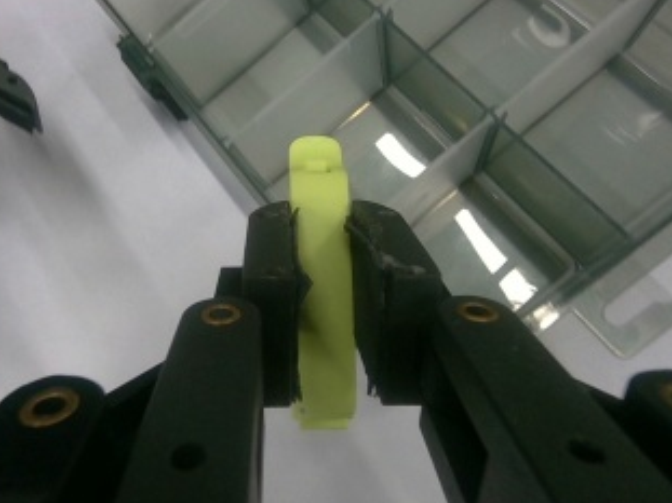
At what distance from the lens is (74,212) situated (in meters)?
0.199

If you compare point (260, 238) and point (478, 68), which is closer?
point (260, 238)

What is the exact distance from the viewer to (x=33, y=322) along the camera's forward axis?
190 mm

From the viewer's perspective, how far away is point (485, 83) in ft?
0.596

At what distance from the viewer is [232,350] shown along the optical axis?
2.50 inches

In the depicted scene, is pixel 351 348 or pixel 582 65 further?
pixel 582 65

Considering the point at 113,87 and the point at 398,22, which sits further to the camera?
the point at 113,87

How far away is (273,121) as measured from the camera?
0.153 m

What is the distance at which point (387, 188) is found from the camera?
0.587 ft

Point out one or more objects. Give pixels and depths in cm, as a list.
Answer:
- yellow-green clip (325,225): 9.2 cm

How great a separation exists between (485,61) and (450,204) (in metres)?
0.058

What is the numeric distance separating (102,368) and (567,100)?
8.00 inches

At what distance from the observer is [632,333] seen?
0.518ft

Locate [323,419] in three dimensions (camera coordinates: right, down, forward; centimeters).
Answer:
(-0.3, 3.4, 9.4)

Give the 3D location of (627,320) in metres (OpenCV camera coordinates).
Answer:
(0.092, 0.022, 0.159)

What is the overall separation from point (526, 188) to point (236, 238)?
10.4 cm

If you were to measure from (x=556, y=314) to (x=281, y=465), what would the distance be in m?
0.105

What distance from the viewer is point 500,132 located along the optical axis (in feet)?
0.457
